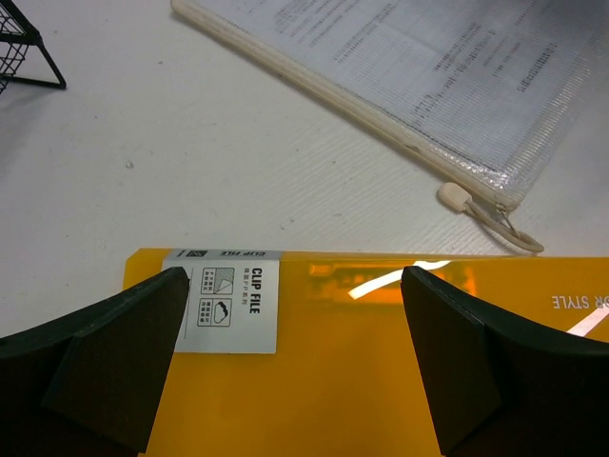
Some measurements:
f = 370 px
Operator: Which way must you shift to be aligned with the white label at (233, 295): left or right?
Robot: Left
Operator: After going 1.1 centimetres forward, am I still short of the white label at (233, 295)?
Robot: Yes
